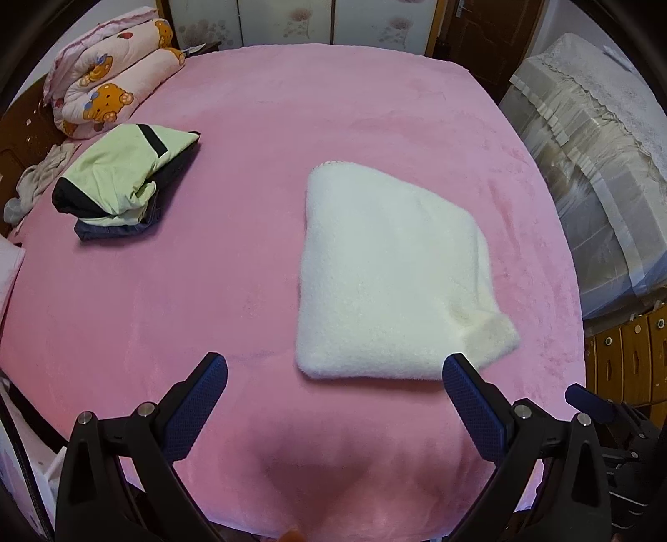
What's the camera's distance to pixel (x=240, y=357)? 14.0 in.
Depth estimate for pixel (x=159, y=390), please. 12.8 in.
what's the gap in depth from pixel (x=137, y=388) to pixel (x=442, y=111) 12.4 in.
